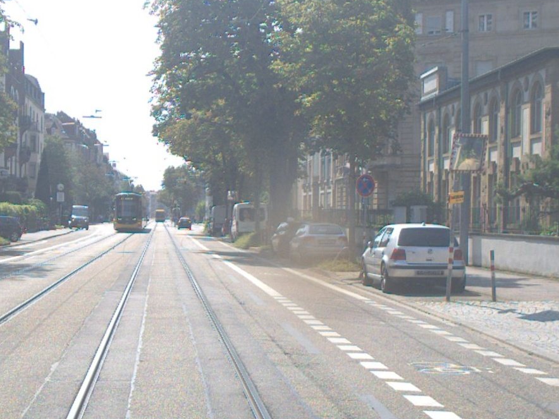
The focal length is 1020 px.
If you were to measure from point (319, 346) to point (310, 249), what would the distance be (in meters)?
22.7

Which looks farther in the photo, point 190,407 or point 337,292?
point 337,292

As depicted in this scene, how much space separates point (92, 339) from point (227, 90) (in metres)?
39.1

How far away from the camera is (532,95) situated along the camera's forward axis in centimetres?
4478

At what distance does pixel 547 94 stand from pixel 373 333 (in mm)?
30898

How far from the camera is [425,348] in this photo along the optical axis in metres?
12.5

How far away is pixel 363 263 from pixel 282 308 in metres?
13.1

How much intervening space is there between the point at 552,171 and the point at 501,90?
1362 centimetres

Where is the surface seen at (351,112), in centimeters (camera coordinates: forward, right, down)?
(2955, 205, -266)

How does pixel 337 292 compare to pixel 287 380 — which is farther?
pixel 337 292

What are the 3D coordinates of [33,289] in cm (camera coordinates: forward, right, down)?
(2012, -494, 152)

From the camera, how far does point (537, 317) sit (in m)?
17.3

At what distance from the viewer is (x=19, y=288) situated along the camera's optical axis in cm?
2017

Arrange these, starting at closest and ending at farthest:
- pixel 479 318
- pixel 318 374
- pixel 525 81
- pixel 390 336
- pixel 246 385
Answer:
pixel 246 385, pixel 318 374, pixel 390 336, pixel 479 318, pixel 525 81

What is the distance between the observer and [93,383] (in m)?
9.18

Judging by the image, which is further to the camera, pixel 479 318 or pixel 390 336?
pixel 479 318

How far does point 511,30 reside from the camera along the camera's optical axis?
69.6 metres

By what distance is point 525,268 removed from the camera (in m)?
27.9

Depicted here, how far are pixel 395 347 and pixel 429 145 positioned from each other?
162ft

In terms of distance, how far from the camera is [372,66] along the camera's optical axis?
2891cm

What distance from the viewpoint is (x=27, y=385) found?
8833 millimetres

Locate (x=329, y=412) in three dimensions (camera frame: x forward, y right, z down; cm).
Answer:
(811, 39, 153)

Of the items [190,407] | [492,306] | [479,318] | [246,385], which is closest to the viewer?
[190,407]
